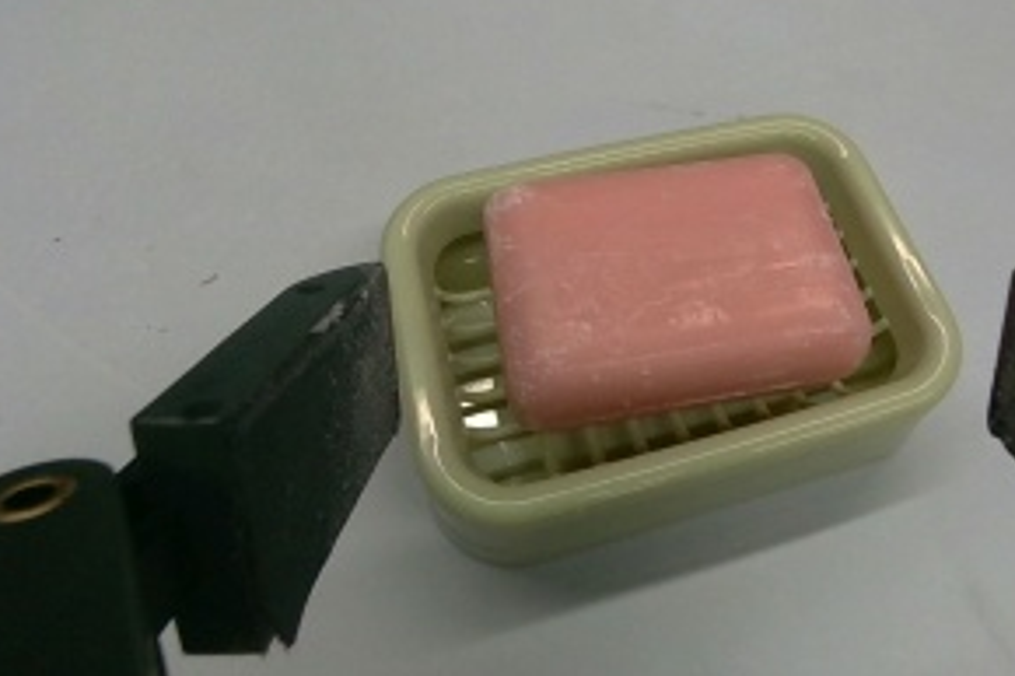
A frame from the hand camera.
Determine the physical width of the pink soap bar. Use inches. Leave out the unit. 2.0
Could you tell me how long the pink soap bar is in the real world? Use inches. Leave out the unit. 2.9
